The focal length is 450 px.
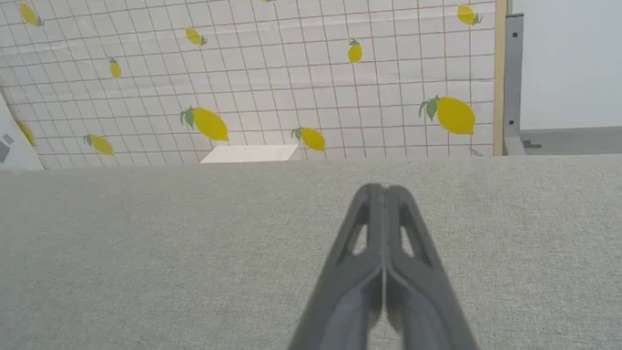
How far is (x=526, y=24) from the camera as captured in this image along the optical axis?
0.973 m

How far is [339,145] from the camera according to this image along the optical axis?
106.4 cm

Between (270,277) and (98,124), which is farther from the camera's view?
(98,124)

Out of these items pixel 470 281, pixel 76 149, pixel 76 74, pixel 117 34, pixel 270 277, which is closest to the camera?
pixel 470 281

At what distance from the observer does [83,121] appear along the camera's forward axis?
4.125 ft

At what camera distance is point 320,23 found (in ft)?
3.051

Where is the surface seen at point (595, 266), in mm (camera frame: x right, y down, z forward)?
(195, 64, 290)

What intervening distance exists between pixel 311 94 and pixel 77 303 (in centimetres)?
73.1

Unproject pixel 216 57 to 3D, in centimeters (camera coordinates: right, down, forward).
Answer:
(-21.0, -26.5, 104.3)

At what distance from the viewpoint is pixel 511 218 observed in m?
0.356

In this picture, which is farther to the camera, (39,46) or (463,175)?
(39,46)

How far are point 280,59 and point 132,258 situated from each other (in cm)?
68.1

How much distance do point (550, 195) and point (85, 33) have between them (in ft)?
3.601

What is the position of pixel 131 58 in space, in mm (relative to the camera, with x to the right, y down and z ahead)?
(-419, -275, 1109)

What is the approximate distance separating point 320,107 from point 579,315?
81.7cm

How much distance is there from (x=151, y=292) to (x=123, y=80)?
0.911 m

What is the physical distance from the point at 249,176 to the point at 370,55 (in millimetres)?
526

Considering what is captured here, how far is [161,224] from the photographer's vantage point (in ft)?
1.463

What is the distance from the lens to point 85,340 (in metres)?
0.333

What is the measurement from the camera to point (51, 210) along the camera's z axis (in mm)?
527

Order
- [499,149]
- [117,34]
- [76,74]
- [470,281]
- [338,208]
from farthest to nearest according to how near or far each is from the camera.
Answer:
1. [76,74]
2. [117,34]
3. [499,149]
4. [338,208]
5. [470,281]

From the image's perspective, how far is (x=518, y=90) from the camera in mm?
1033

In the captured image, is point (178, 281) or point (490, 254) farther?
point (178, 281)
